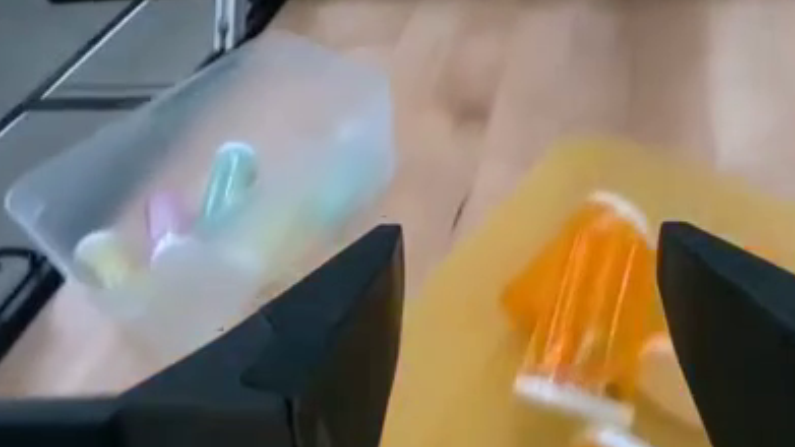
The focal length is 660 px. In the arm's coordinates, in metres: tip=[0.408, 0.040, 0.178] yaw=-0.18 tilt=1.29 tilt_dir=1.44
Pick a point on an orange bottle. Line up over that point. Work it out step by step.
Orange bottle: pixel (580, 299)
Where the gripper would land: below the image
Error right in the image ≈ 0.008 m
Error up in the image ≈ 0.101 m
Image right, in the arm's axes = (cos(yaw), sin(yaw)) = (cos(-0.18), sin(-0.18)) = (0.984, -0.179)
Image up, in the arm's axes = (-sin(yaw), cos(yaw)) = (0.179, 0.984)
Move = error right * image right + error up * image up = 0.008 * (0.984, -0.179) + 0.101 * (0.179, 0.984) = (0.026, 0.098) m
Target = tip + move = (0.408, 0.040) + (0.026, 0.098) = (0.434, 0.138) m
Length of the move = sqrt(0.026^2 + 0.098^2) = 0.101 m
Lined up before the move (within 0.02 m)? 0.101 >= 0.02, so no
